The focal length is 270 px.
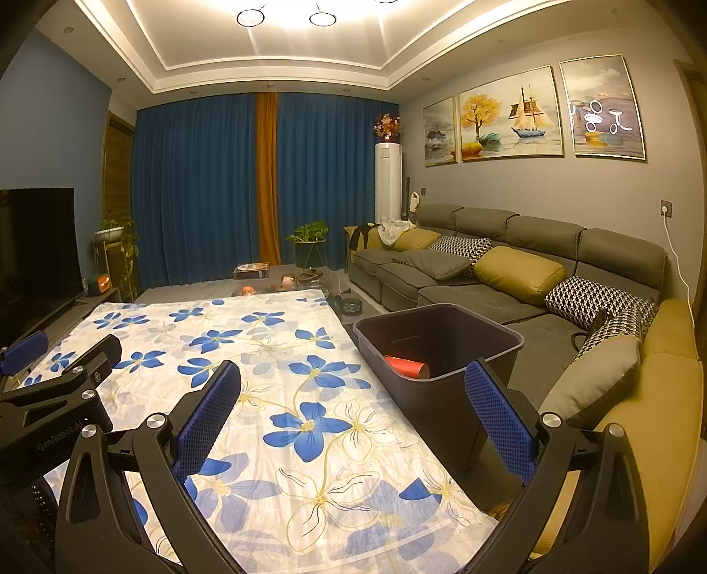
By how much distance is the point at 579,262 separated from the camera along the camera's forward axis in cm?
126.4

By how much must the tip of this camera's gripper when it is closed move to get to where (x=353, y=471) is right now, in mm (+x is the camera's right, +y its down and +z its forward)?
(1, 155, 112)

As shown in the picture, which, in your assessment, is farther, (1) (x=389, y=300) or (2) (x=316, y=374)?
(1) (x=389, y=300)

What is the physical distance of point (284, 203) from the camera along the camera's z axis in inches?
127.94

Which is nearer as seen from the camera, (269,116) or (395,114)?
(269,116)

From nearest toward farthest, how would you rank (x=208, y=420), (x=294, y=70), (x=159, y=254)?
(x=208, y=420) → (x=294, y=70) → (x=159, y=254)

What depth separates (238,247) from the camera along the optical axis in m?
3.199

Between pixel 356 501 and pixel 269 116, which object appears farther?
pixel 269 116

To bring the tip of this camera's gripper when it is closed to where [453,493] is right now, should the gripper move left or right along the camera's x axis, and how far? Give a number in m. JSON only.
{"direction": "right", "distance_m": 0.100}

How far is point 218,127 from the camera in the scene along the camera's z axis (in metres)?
2.653

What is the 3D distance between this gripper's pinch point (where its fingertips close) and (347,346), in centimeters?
37.9

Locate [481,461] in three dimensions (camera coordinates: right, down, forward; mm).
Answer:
(258, 342, 417)

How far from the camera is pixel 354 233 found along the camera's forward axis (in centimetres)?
292.0

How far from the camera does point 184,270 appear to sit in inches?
118.39

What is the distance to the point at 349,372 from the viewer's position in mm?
424

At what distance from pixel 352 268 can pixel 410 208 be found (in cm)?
122.2

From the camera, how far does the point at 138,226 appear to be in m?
2.616

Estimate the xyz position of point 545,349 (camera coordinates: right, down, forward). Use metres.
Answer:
(0.778, 0.241, 0.873)

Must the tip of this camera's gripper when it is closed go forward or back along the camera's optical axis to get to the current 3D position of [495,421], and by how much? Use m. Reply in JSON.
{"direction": "back", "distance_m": 0.049}

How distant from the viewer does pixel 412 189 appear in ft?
11.164

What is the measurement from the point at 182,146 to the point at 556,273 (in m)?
3.912

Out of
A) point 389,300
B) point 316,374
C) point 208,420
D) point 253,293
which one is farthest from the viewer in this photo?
point 389,300

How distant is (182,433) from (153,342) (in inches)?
22.29

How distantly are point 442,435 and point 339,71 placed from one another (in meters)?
3.620

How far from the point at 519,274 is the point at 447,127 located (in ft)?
6.517

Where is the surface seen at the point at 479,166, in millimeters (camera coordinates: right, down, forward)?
(1219, -1171, 2220)

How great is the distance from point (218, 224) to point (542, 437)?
11.568ft
